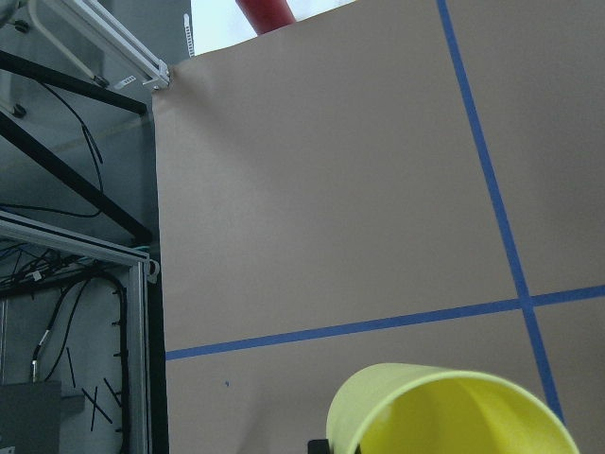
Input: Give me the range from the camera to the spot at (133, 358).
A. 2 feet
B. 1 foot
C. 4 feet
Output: C
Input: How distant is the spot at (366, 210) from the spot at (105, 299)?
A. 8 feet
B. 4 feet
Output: B
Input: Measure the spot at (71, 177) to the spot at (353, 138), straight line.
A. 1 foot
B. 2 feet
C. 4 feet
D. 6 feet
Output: C
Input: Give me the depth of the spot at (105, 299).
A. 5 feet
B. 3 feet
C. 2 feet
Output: A
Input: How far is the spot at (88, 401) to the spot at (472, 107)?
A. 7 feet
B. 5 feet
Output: B
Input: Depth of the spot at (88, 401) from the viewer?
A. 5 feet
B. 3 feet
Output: A
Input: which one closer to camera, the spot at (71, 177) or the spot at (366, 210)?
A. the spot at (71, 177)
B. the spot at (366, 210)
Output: B
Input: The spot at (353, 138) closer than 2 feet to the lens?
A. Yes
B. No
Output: A
